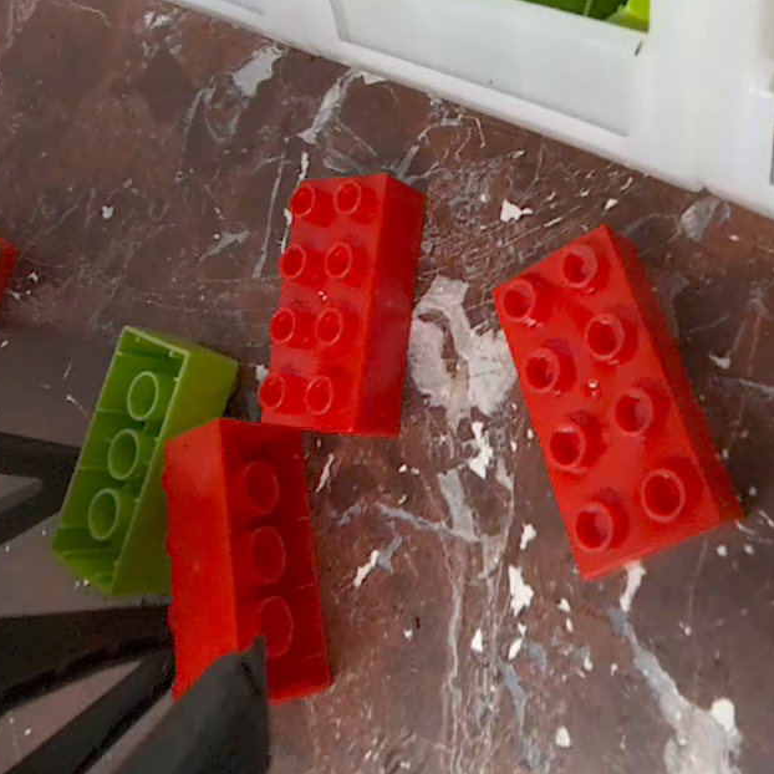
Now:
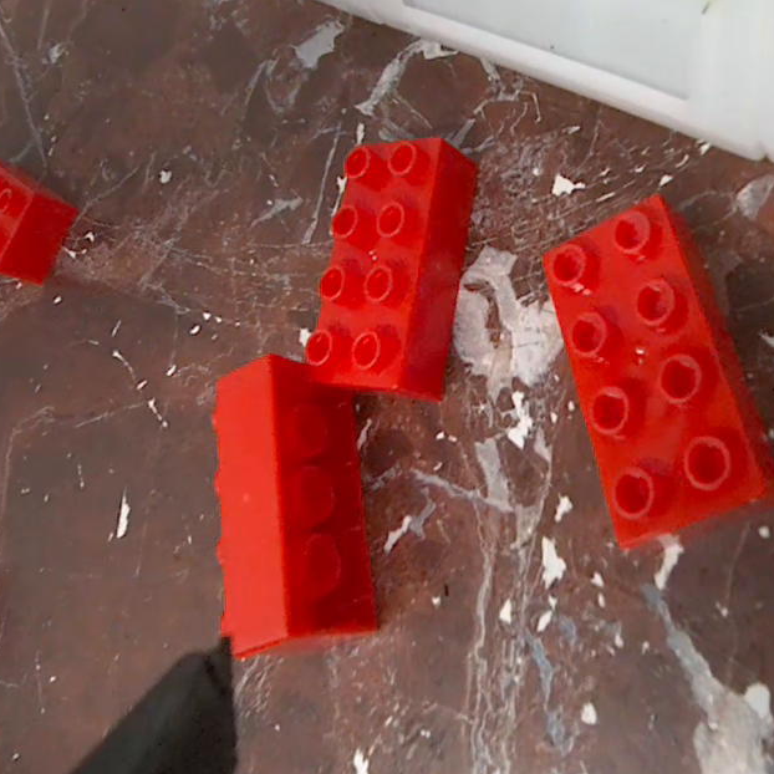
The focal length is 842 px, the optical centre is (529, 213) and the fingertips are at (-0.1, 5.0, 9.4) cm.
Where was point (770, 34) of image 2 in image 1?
[702, 76]
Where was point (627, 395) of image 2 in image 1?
[582, 429]
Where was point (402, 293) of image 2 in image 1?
[353, 334]
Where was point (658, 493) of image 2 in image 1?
[617, 524]
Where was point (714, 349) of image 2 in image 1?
[664, 379]
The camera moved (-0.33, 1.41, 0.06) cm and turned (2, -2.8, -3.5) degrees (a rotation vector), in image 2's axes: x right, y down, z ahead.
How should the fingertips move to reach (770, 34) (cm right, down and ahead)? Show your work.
In image 1: (702, 76)
Lens distortion: small
Without the rotation = (702, 76) rotated by (-2, 2.8, 3.5) degrees = (752, 117)
Parallax in y = 117 - 34 = 83 px
Pixels from centre = 117 - 213 = -96 px
Depth = (focal length * move down - pixels from centre * move ahead) / parallax = (842 * 1.41 - (-96) * 0.06) / 83 = (1187.22 - (-5.76)) / 83 = 1192.98 / 83 = 14.4 cm
Right of the camera: about 4.2 cm
Down from the camera: about -2.9 cm
From the fingertips = (right, down, depth) - fingertips = (4.2, -2.9, 14.4) - (-0.1, 5.0, 9.4) = (4.3, -7.9, 5.0) cm
If I closed now, would that point be between the fingertips? no
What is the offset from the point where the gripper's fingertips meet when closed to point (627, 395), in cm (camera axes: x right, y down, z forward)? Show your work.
In image 1: (582, 429)
Lens distortion: small
Without the rotation = (582, 429) rotated by (-2, 2.8, 3.5) degrees = (610, 466)
Parallax in y = 466 - 395 = 71 px
Pixels from centre = 466 - 213 = 253 px
Depth = (focal length * move down - pixels from centre * move ahead) / parallax = (842 * 1.41 - 253 * 0.06) / 71 = (1187.22 - 15.18) / 71 = 1172.04 / 71 = 16.5 cm
Right of the camera: about 1.9 cm
Down from the camera: about 3.3 cm
From the fingertips = (right, down, depth) - fingertips = (1.9, 3.3, 16.5) - (-0.1, 5.0, 9.4) = (2.0, -1.7, 7.1) cm
If I closed now, would that point be between the fingertips? no
